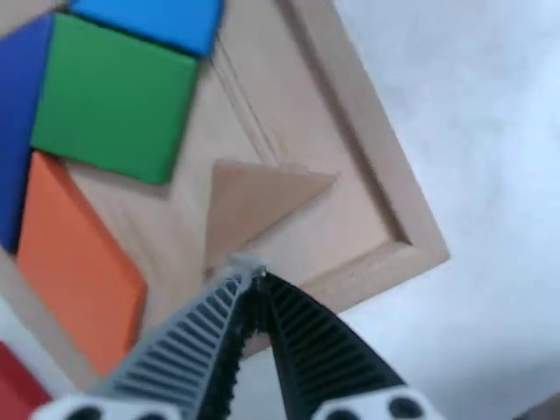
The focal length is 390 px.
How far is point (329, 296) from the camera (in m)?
0.13
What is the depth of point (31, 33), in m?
0.10
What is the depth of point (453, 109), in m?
0.12
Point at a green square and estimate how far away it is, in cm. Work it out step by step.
Pixel: (113, 97)
Endpoints: (93, 164), (131, 37)
Size in pixels = √((131 − 93)² + (164 − 37)²) = 133 px
Physical size ≈ 3.6 cm
Depth = focal length × physical size / size in pixels = 390 × 3.6 / 133 = 10.6 cm
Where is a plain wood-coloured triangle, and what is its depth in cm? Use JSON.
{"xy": [262, 197], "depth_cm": 12.3}
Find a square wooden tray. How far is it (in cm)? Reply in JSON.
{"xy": [384, 187], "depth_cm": 12.4}
